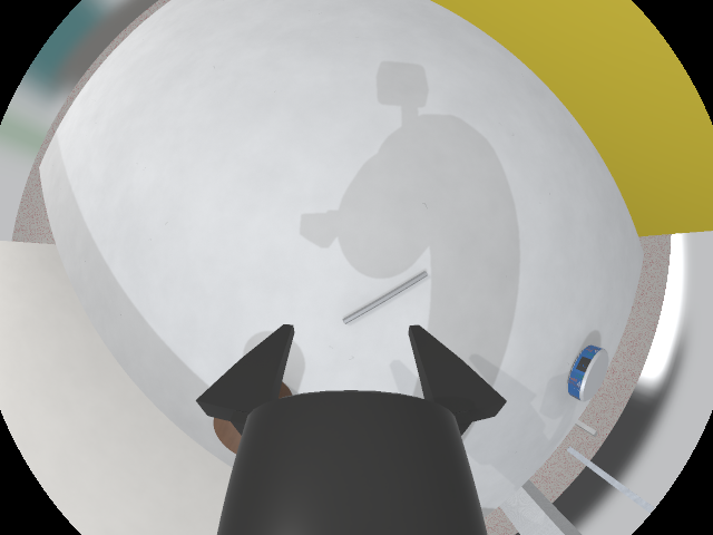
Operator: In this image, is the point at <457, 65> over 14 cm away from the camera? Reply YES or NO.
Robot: YES
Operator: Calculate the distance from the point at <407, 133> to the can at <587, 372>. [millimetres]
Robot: Roughly 385 mm in a straight line.
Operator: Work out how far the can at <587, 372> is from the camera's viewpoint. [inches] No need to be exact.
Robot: About 8 in.
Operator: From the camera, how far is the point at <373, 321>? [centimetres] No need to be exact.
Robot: That's 20 cm.
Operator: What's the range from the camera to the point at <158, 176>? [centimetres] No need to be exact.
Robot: Somewhere near 18 cm.
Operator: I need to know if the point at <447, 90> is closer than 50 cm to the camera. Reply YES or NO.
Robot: YES
